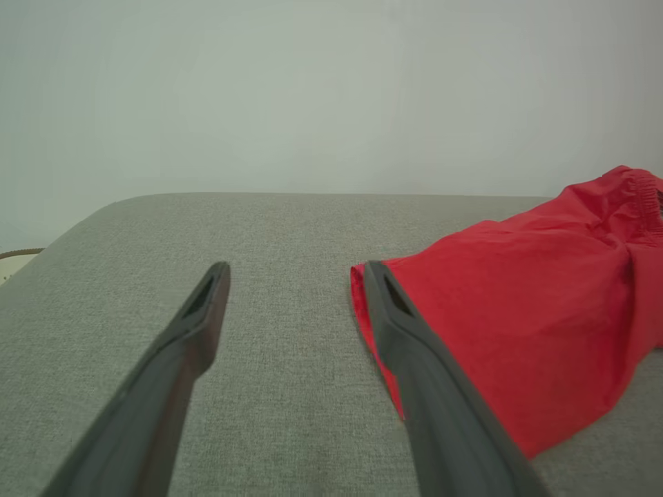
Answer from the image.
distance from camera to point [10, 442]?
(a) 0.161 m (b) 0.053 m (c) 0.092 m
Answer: (a)
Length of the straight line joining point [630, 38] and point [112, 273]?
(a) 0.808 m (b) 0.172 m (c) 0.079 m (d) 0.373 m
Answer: (a)
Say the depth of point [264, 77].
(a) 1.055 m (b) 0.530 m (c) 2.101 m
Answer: (b)
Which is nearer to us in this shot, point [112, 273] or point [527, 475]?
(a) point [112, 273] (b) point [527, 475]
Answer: (b)
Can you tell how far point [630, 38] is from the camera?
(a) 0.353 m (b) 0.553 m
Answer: (b)
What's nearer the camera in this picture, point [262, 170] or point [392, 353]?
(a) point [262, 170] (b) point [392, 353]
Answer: (b)
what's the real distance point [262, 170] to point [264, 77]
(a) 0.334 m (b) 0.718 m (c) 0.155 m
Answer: (c)
